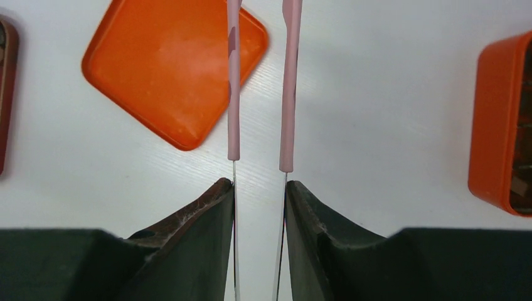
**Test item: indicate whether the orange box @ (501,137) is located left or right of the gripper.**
right

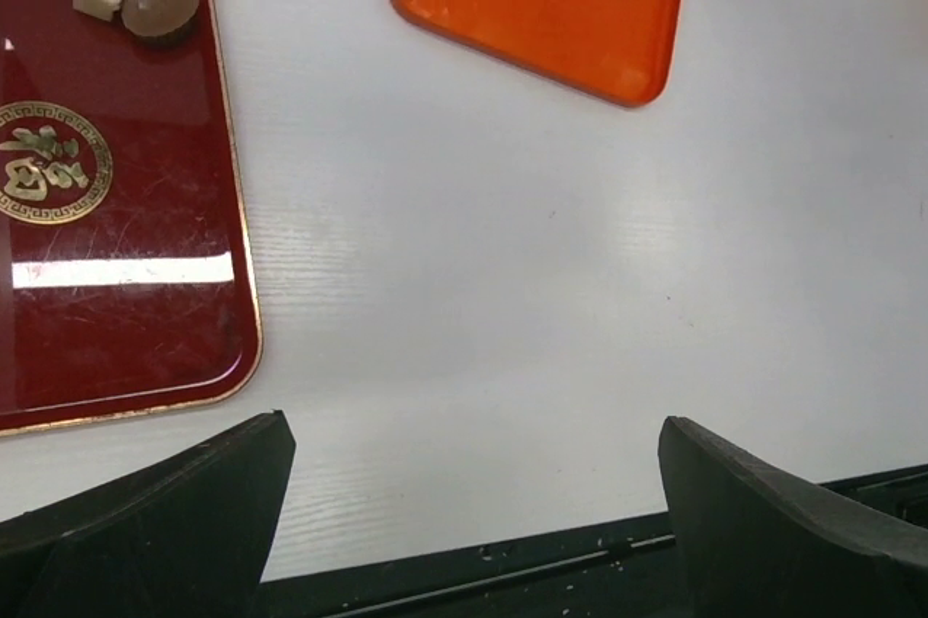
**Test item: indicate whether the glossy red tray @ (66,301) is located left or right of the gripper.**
left

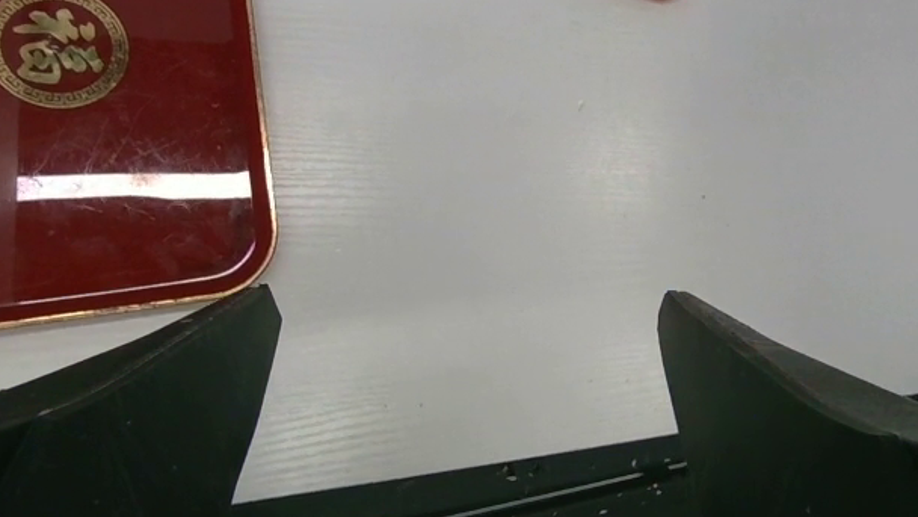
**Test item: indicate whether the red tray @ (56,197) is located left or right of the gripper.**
left

